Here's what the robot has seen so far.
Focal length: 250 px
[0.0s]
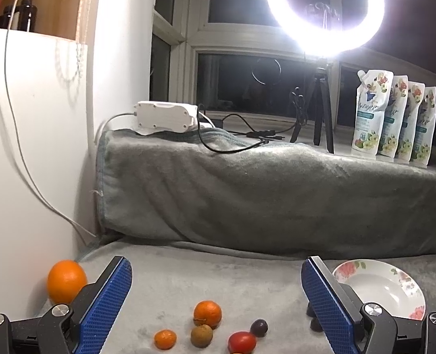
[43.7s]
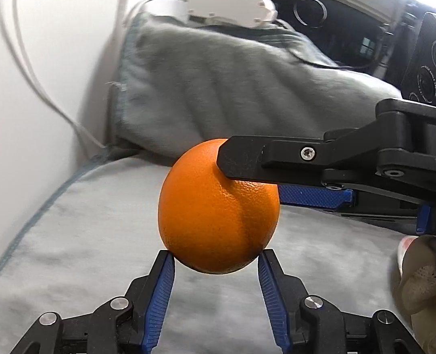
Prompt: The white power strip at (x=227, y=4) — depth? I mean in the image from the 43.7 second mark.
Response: 278 millimeters.

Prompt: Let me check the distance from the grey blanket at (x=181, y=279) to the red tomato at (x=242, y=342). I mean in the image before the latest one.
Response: Approximately 162 millimeters.

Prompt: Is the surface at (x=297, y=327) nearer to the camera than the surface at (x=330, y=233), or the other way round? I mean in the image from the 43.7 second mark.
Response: The surface at (x=297, y=327).

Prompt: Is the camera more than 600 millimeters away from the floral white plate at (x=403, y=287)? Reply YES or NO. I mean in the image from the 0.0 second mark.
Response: NO

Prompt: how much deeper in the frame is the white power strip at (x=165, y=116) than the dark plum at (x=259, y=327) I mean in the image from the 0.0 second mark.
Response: 170 millimeters, approximately.

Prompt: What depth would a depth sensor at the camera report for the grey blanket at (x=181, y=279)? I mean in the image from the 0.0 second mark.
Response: 373 millimeters, roughly.

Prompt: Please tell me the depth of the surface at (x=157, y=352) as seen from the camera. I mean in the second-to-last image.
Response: Roughly 237 millimeters from the viewpoint.

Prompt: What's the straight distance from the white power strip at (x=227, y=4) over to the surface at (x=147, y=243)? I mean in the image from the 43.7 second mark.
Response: About 315 millimeters, straight-line.

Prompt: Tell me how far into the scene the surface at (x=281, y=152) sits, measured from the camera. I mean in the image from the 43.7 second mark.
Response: 86 millimeters.

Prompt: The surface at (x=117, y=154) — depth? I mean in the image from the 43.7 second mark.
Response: About 335 millimeters.

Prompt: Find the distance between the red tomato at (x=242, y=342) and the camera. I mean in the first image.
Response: Somewhere near 240 millimeters.

